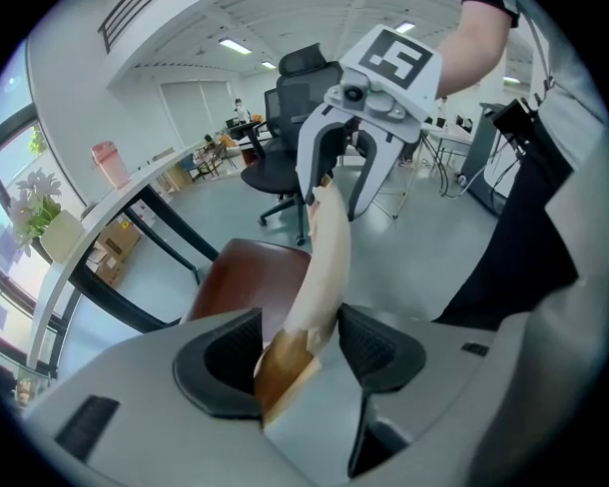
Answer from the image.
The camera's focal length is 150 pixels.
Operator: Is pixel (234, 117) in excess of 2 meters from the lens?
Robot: yes
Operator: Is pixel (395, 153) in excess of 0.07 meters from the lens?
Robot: yes
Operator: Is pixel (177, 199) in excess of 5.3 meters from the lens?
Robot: no
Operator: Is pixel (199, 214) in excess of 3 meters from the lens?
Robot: no
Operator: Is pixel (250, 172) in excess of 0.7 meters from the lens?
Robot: yes
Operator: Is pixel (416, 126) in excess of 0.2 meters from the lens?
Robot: no
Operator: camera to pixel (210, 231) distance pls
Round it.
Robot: 1.3 meters
